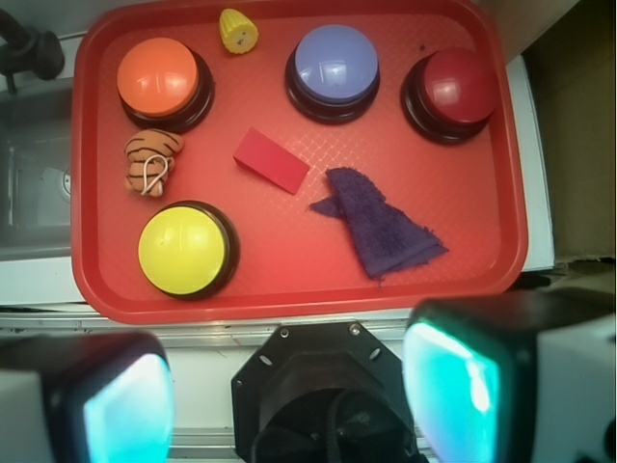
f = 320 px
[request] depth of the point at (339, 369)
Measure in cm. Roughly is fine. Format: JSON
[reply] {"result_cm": 24}
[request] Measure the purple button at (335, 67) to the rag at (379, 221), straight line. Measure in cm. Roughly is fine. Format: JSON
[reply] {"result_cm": 14}
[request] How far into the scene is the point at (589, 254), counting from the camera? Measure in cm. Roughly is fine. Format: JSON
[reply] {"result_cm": 28}
